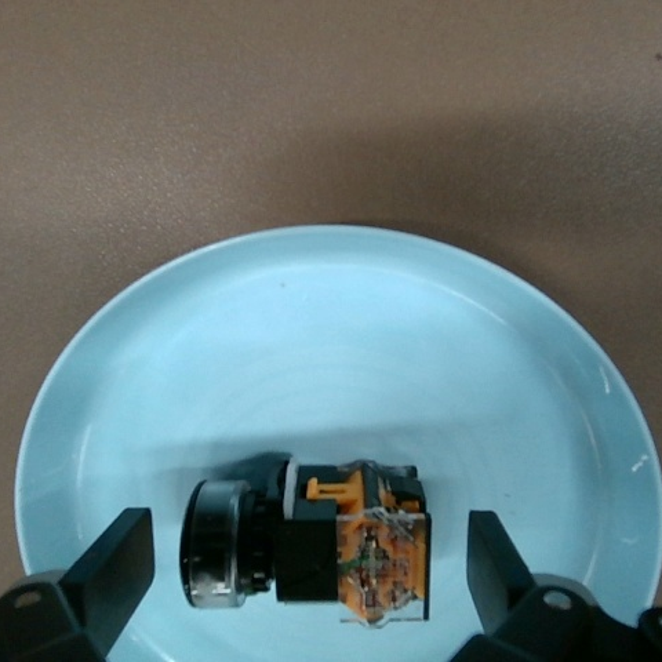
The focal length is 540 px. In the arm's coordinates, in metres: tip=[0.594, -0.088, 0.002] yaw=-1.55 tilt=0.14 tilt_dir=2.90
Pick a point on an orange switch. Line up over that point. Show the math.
Orange switch: at (346, 544)
Where the gripper would land: (309, 538)
Offset right in the picture ≈ 0.012 m
Offset up in the picture ≈ 0.014 m
Picture right, in the arm's axes = (cos(yaw), sin(yaw)) = (cos(-1.55), sin(-1.55)) = (0.021, -1.000)
Picture up, in the arm's axes = (-sin(yaw), cos(yaw)) = (1.000, 0.021)
Move = offset right × picture right + offset up × picture up = 0.012 × (0.021, -1.000) + 0.014 × (1.000, 0.021) = (0.014, -0.012) m
Goal = tip + move = (0.594, -0.088) + (0.014, -0.012) = (0.608, -0.100) m
Length of the move = √(0.014² + (-0.012)²) = 0.018 m
Lined up already (within 0.02 m)? 0.018 < 0.02, so yes
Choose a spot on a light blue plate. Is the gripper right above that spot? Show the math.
Light blue plate: at (312, 333)
Where the gripper would land: (309, 538)
Offset right in the picture ≈ 0.002 m
Offset up in the picture ≈ 0.065 m
Picture right, in the arm's axes = (cos(yaw), sin(yaw)) = (cos(-1.55), sin(-1.55)) = (0.021, -1.000)
Picture up, in the arm's axes = (-sin(yaw), cos(yaw)) = (1.000, 0.021)
Move = offset right × picture right + offset up × picture up = 0.002 × (0.021, -1.000) + 0.065 × (1.000, 0.021) = (0.065, -0.001) m
Goal = tip + move = (0.594, -0.088) + (0.065, -0.001) = (0.659, -0.089) m
Length of the move = √(0.065² + (-0.001)²) = 0.065 m
Lined up (within 0.02 m)? 0.065 ≥ 0.02, so no
